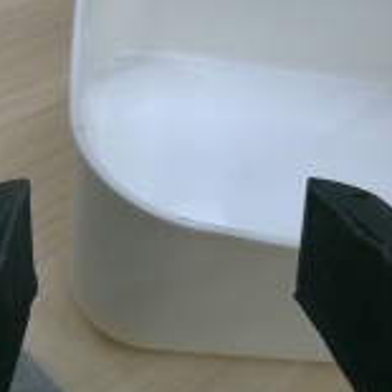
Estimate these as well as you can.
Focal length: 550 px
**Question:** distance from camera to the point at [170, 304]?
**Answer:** It's about 17.9 cm away.

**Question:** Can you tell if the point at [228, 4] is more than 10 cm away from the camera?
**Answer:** Yep

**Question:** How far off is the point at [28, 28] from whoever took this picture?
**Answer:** Looks like 31.4 cm.

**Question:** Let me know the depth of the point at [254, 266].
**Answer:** Looks like 15.9 cm.

